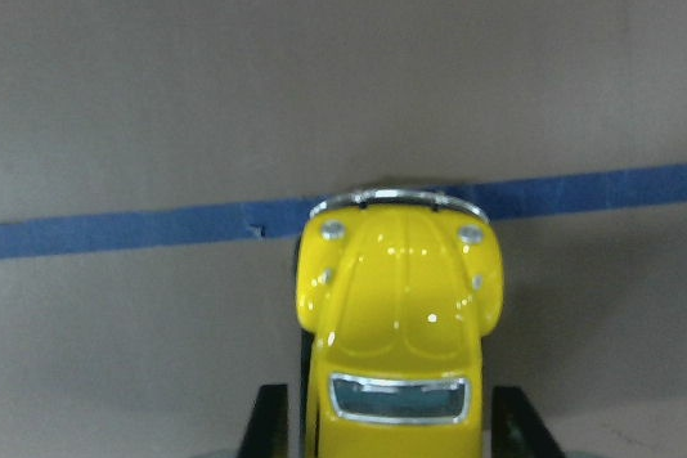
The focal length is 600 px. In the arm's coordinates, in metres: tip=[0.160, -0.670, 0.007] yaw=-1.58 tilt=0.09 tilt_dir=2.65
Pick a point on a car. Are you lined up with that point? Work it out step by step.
Car: pixel (399, 306)
Going straight down, the gripper lands at: (388, 419)
Offset right in the picture: about 0.002 m
Offset up in the picture: about 0.037 m
Picture right, in the arm's axes = (cos(yaw), sin(yaw)) = (cos(-1.58), sin(-1.58)) = (-0.009, -1.000)
Picture up, in the arm's axes = (-sin(yaw), cos(yaw)) = (1.000, -0.009)
Move = offset right * picture right + offset up * picture up = 0.002 * (-0.009, -1.000) + 0.037 * (1.000, -0.009) = (0.037, -0.002) m
Target = tip + move = (0.160, -0.670) + (0.037, -0.002) = (0.197, -0.672) m
Length of the move = sqrt(0.037^2 + (-0.002)^2) = 0.037 m
Lined up (within 0.02 m)? 0.037 >= 0.02, so no
